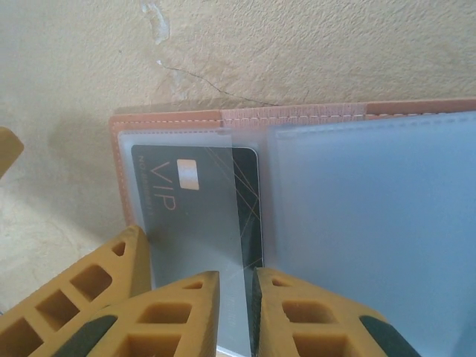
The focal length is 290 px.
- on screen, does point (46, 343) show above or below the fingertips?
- Point (46, 343) appears below the fingertips in the photo.
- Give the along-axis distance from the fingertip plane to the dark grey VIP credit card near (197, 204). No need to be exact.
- Something like 2 cm.
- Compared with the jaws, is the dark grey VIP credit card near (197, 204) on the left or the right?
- Left for the dark grey VIP credit card near (197, 204).
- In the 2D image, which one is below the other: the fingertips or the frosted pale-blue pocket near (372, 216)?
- In the 2D image, the fingertips are below the frosted pale-blue pocket near (372, 216).
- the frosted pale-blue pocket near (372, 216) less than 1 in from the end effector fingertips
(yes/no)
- no
